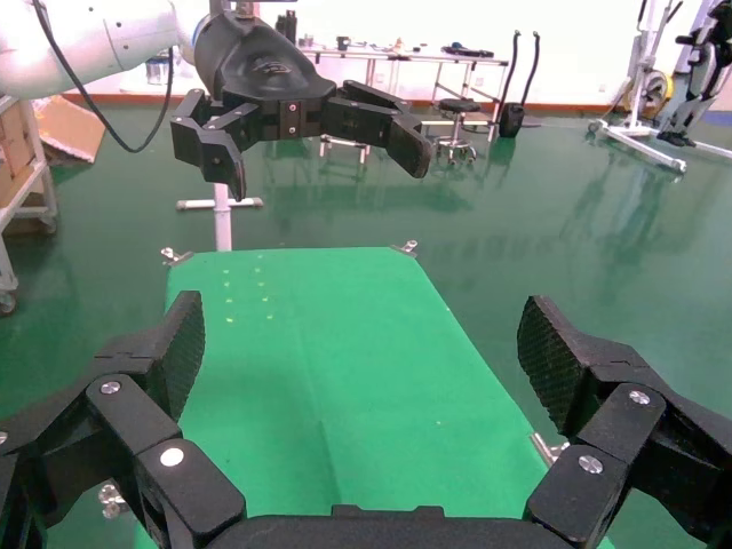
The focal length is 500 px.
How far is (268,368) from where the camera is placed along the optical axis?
931mm

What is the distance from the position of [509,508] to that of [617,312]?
2.524 m

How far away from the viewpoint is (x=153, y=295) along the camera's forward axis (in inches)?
97.90

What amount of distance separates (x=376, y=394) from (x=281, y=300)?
354mm

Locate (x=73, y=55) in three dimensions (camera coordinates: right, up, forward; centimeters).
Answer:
(-32.4, 24.3, 53.1)

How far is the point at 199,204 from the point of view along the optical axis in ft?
11.258

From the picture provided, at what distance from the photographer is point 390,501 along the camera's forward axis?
706 millimetres

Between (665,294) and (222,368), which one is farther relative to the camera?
(665,294)

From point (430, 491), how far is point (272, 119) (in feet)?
1.955

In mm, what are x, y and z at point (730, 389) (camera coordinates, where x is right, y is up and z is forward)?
(1705, -542, 2433)

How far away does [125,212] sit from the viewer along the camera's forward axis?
129.13 inches

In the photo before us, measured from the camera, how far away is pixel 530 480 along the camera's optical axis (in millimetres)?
761

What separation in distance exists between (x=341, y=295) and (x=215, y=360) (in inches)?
13.88

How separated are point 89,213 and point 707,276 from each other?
4.072 m

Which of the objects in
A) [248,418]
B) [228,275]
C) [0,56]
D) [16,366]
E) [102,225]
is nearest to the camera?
[0,56]

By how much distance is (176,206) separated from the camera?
3.376 meters

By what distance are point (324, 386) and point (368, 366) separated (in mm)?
103

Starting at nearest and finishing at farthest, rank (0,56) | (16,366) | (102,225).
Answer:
(0,56), (16,366), (102,225)

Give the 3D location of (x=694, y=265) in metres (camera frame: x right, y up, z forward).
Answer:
(2.162, 0.055, 3.416)

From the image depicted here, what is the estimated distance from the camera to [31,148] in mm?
2476

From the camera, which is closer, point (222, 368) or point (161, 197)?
point (222, 368)

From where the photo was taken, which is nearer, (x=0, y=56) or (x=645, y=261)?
(x=0, y=56)

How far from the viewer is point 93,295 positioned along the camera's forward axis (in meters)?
2.450
